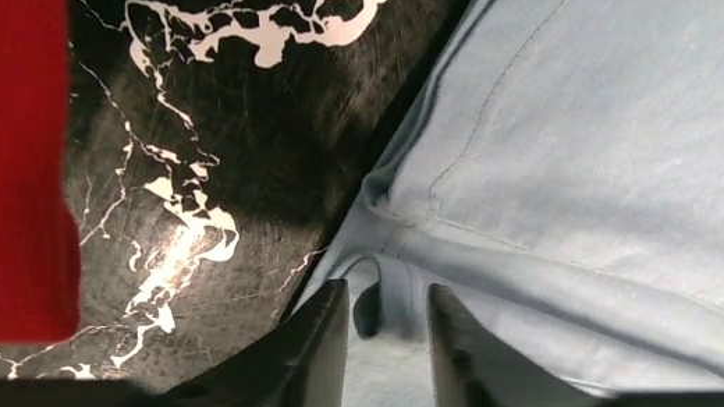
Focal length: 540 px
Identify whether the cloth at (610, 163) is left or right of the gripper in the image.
For the cloth at (610, 163), it's right.
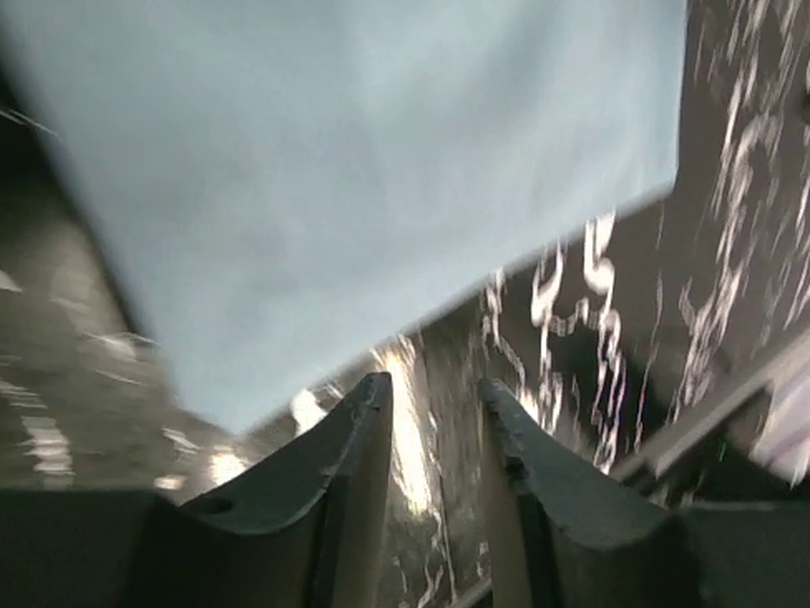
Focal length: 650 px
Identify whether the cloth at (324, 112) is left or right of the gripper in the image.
For the cloth at (324, 112), it's left.
